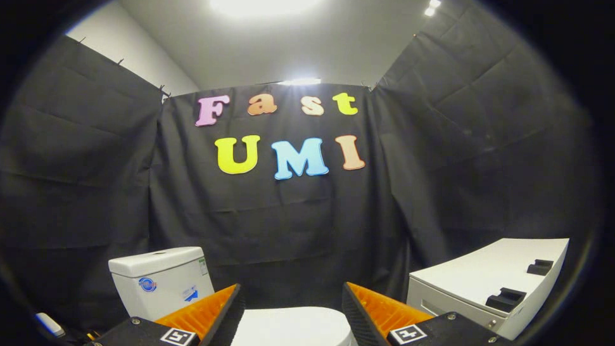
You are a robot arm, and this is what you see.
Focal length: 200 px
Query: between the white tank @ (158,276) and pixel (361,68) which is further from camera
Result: pixel (361,68)
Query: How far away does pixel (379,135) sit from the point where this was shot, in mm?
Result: 1507 mm
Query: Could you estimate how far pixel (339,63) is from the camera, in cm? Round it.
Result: 249 cm
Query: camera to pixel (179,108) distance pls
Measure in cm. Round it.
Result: 138 cm
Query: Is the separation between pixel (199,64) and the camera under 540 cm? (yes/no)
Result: yes
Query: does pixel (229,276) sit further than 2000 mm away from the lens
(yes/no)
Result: no
